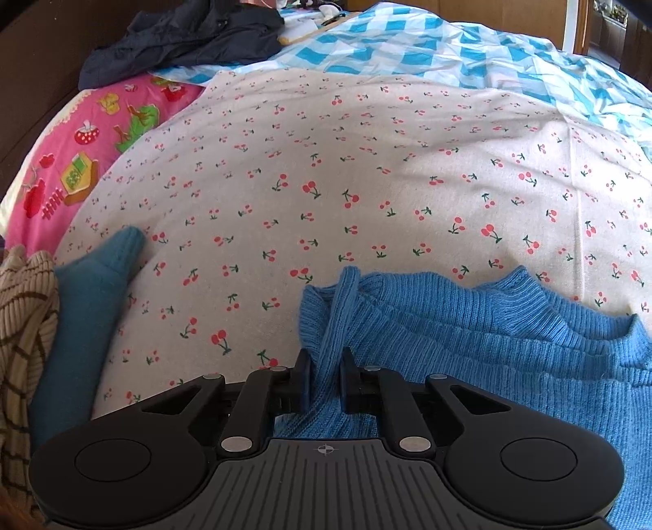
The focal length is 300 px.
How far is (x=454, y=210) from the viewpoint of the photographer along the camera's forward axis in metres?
0.233

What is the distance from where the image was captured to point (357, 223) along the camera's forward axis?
0.247 metres

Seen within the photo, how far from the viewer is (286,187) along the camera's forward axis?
267 millimetres

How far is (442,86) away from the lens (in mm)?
351

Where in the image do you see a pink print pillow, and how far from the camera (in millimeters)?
(82,155), 331 millimeters

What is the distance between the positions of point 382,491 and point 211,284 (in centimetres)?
21.4

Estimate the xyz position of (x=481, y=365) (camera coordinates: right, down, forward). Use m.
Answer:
(0.087, 0.047, 0.151)

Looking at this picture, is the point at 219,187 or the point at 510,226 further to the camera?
the point at 219,187

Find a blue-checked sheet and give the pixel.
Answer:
(468, 44)

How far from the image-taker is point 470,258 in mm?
212

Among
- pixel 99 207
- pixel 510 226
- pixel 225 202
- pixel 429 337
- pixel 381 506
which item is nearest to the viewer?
pixel 381 506

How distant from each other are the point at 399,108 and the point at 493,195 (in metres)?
0.188

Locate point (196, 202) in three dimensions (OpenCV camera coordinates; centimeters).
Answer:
(-13.3, -8.1, 28.2)

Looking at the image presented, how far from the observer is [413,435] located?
6.0 cm

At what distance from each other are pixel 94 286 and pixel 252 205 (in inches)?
6.49

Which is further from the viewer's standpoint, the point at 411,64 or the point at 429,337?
the point at 411,64

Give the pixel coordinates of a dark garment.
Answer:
(183, 36)

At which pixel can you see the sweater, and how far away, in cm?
(468, 347), 16.4 cm

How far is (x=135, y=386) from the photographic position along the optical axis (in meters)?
0.193

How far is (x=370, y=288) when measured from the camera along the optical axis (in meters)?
0.187

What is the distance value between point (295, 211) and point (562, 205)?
24.8 cm
